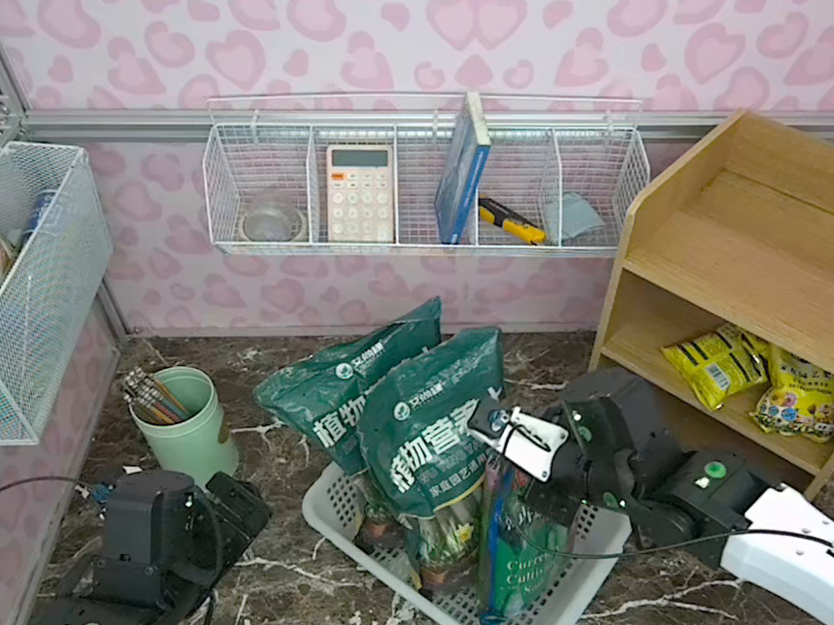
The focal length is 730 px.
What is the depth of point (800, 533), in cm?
50.1
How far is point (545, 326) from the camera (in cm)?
124.7
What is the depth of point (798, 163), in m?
0.90
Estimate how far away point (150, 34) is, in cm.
89.8
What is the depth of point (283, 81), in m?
0.95
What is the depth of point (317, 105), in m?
0.97
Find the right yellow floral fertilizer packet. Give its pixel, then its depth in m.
(802, 398), 0.851 m
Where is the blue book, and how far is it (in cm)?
(463, 170), 88.1 cm
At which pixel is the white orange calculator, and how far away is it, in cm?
(359, 177), 95.5 cm
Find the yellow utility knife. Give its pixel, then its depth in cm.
(513, 222), 98.9 cm
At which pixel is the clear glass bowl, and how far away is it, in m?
(258, 224), 0.984 m
